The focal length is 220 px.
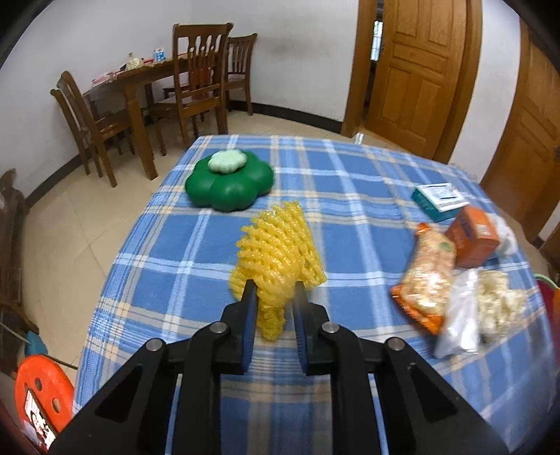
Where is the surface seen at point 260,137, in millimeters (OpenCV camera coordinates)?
(-28, -155, 331)

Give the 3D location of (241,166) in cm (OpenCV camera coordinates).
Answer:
(-3.6, -6.6, 20.9)

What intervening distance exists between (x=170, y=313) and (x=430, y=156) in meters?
2.149

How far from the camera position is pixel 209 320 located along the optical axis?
134mm

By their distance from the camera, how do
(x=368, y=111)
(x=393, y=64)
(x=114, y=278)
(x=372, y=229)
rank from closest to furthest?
1. (x=114, y=278)
2. (x=372, y=229)
3. (x=393, y=64)
4. (x=368, y=111)

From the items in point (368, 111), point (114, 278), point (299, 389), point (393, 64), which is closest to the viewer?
point (299, 389)

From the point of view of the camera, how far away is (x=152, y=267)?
0.521 feet

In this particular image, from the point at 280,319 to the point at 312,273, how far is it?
3.3 centimetres

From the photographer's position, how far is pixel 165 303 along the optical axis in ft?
0.455

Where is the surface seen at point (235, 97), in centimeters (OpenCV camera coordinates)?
(-46.3, -148.5, 201.6)

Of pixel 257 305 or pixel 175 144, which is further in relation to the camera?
pixel 175 144

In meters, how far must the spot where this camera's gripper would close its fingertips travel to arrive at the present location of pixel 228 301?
0.039

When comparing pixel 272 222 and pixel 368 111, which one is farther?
pixel 368 111

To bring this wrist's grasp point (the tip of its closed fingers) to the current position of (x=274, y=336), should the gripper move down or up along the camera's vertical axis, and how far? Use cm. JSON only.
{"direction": "down", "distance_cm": 3.0}

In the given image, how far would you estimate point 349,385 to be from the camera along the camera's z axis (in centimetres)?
4.7

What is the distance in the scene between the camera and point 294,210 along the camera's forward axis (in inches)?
5.31

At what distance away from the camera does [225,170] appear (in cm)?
20.1

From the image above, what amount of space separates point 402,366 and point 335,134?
1.981 m

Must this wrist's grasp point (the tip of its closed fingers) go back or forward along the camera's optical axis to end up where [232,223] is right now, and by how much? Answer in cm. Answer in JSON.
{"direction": "forward", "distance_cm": 6.4}

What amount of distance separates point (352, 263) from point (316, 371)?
0.119m

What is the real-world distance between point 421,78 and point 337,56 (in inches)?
29.99

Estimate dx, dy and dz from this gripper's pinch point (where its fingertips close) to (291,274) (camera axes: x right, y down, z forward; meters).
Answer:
(0.008, -0.012, -0.016)

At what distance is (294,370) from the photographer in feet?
0.373

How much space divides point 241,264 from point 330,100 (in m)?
1.935

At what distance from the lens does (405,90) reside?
136.6 cm

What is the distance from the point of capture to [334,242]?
0.183m

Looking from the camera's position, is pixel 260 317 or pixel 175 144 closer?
pixel 260 317
